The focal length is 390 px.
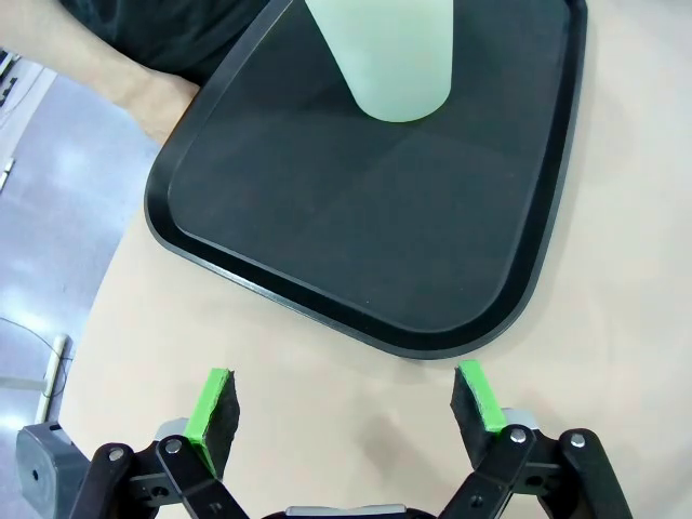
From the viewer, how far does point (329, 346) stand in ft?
0.68

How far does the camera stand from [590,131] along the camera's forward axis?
0.20 metres

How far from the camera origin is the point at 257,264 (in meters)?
0.23

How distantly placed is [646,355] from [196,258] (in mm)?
265

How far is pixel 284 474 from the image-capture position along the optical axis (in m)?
0.19

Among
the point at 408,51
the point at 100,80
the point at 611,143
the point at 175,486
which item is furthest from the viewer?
the point at 100,80

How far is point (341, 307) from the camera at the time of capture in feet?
0.67

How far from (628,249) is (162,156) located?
31.3cm

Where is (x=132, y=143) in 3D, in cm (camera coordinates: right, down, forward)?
(-97.0, -55.8, 154.0)

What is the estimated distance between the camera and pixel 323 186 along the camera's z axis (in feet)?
0.76

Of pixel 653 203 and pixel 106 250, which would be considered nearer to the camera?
pixel 653 203

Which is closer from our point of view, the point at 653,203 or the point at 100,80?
the point at 653,203

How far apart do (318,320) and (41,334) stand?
6.098 feet

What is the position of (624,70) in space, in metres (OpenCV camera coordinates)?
(0.203, -0.142, 0.207)

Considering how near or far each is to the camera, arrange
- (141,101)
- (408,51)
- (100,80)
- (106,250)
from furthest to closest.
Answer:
(106,250) > (141,101) > (100,80) > (408,51)

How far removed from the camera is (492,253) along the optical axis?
0.20 meters

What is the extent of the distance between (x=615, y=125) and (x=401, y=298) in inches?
7.10

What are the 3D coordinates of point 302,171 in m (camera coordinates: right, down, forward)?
(-0.027, -0.059, 0.237)

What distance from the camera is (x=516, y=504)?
157 millimetres

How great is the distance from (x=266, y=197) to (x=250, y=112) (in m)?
0.07

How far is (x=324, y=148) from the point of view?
23.8 cm

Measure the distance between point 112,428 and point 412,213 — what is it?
247 millimetres

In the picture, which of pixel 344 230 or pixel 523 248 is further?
pixel 344 230
